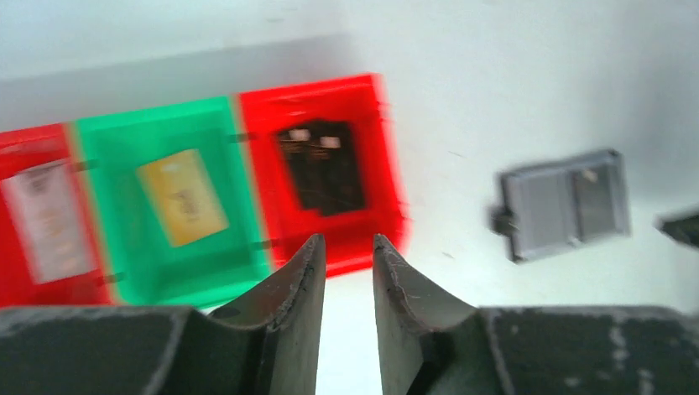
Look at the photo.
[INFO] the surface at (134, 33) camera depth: 34.3 centimetres
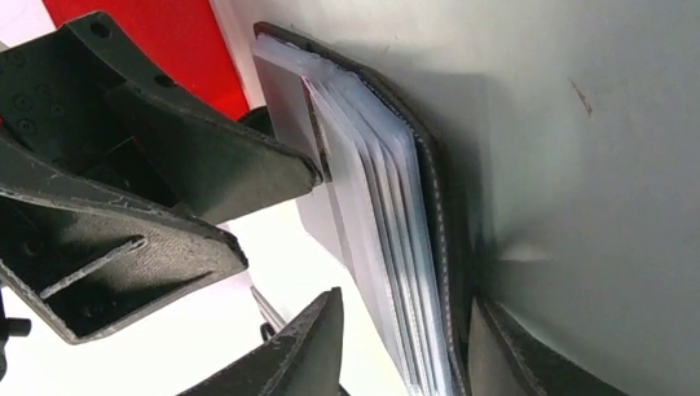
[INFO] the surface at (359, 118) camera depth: 15.0 centimetres
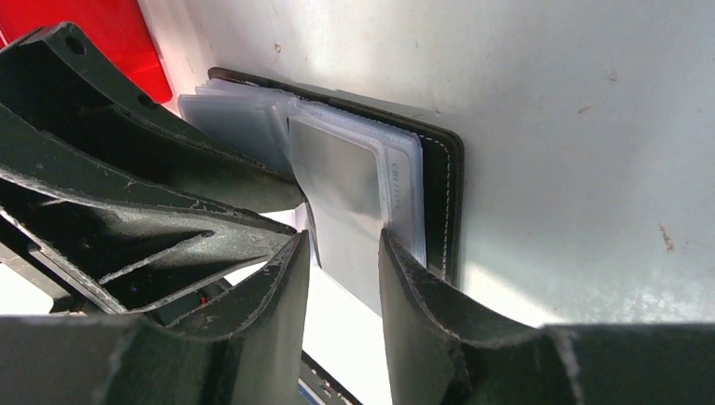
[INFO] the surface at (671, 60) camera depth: 7.4 centimetres
